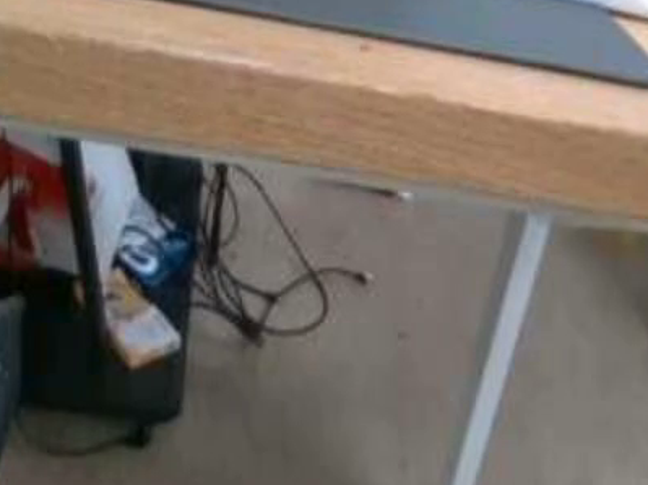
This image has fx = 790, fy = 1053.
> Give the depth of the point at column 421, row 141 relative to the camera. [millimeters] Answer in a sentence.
Along the camera's viewing axis, the point at column 421, row 141 is 225mm out.
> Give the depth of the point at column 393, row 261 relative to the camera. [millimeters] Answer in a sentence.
Along the camera's viewing axis, the point at column 393, row 261 is 1899mm out.
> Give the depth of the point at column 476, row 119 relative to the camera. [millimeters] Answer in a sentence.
Along the camera's viewing axis, the point at column 476, row 119 is 223mm out.
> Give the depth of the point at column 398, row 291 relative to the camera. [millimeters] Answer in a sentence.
Along the camera's viewing axis, the point at column 398, row 291 is 1822mm out.
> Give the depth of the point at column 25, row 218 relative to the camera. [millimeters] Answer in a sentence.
Along the camera's viewing axis, the point at column 25, row 218 is 1340mm out.
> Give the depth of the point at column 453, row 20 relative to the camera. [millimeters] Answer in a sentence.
Along the camera's viewing axis, the point at column 453, row 20 is 273mm out.
